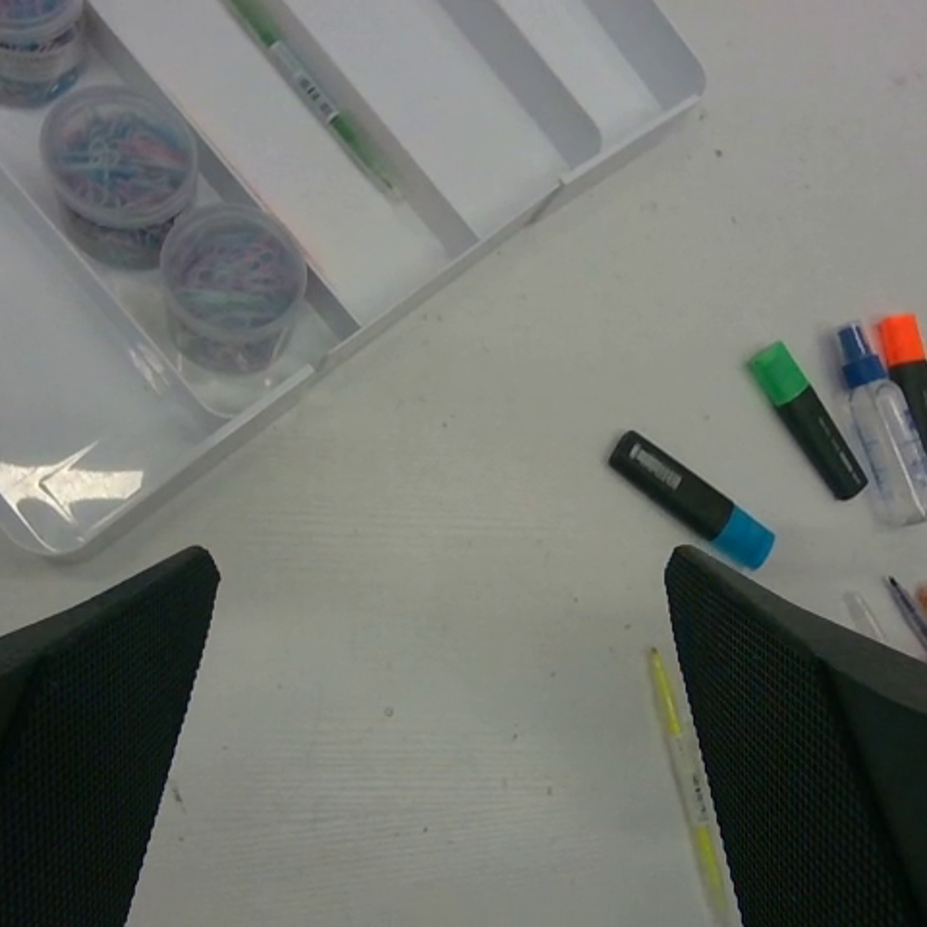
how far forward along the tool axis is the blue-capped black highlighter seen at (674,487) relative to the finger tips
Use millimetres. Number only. 186
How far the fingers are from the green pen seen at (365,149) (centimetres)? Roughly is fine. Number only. 32
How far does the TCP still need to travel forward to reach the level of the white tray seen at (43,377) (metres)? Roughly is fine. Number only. 0.17
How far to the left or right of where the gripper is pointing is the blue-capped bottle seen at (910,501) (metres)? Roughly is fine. right: 0.28
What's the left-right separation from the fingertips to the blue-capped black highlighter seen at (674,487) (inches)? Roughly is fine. right: 5
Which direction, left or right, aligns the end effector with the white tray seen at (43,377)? left
